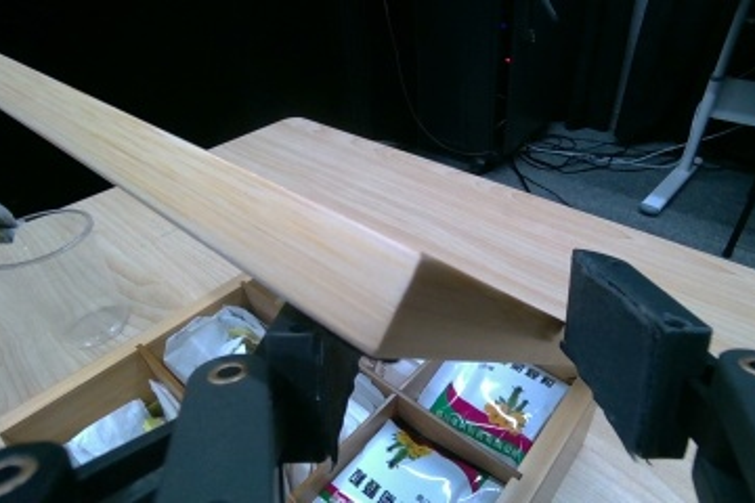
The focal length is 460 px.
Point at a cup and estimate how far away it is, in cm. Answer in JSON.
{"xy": [47, 281], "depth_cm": 31.1}
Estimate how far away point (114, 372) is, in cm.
25.3
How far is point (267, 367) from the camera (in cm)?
6.8
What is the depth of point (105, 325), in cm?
35.9
